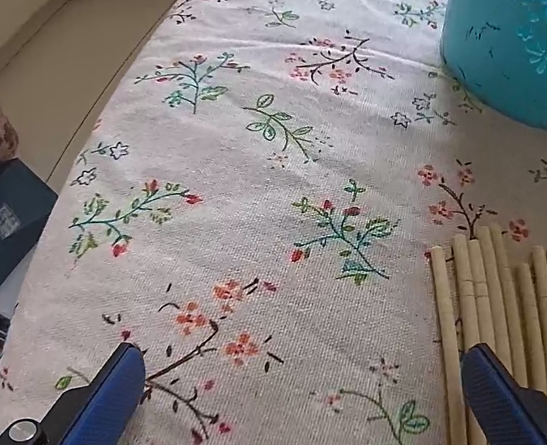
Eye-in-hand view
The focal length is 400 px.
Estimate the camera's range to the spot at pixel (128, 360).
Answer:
About 4.3 inches.
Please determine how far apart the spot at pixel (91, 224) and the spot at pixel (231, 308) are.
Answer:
About 2.7 inches.
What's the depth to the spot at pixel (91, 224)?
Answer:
About 6.0 inches.
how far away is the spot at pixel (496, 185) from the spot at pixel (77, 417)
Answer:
About 6.9 inches.
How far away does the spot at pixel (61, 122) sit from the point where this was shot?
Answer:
About 31.9 inches.
